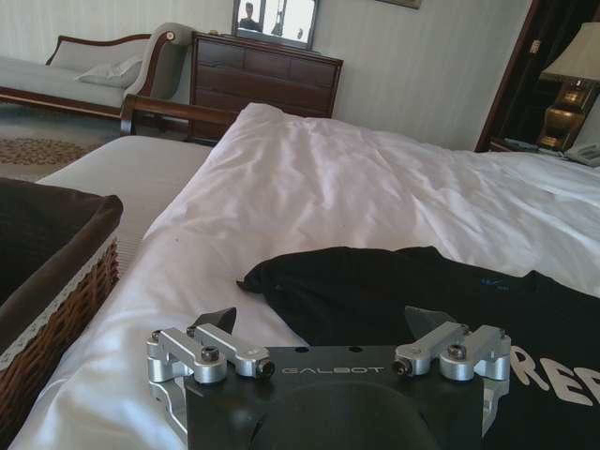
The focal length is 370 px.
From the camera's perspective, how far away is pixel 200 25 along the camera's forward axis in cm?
305.5

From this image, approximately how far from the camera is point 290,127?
51.40 inches

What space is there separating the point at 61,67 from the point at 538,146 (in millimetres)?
3649

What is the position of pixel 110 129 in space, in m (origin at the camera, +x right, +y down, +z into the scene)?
(-1.540, -0.807, 2.969)

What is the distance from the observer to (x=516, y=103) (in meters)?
3.31

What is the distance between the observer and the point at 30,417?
243 mm

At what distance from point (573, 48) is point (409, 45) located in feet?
4.51

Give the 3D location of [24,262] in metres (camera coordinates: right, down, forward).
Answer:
(-0.348, 0.042, 0.462)

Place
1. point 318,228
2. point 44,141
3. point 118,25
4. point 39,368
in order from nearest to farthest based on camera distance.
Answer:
point 39,368, point 318,228, point 44,141, point 118,25

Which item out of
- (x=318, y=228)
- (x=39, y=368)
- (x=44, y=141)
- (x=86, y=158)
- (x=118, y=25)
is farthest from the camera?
(x=118, y=25)

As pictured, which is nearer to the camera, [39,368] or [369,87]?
[39,368]

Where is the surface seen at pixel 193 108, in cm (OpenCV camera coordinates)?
(-45.0, -50.9, 154.4)

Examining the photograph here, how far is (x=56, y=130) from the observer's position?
2.70 m

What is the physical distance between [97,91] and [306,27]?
171.4 cm

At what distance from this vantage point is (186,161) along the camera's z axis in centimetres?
130.0

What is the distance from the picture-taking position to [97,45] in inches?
116.78

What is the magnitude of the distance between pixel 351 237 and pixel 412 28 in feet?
10.53

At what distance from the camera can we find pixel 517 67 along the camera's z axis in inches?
126.04

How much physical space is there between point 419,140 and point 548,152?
1.45 m

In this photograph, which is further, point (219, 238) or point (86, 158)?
point (86, 158)

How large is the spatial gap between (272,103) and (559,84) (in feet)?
8.00

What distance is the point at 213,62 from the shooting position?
9.070 feet
